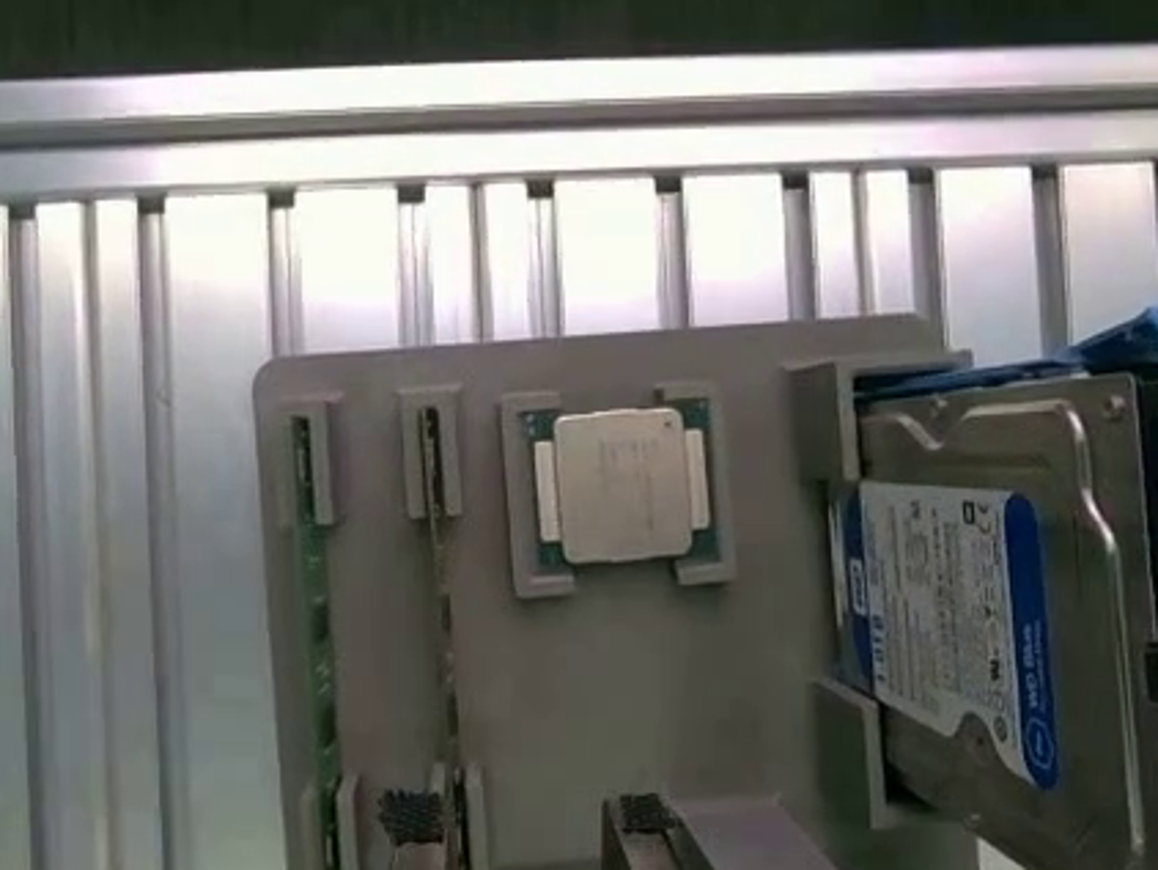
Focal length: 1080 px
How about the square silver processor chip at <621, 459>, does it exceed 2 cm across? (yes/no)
yes
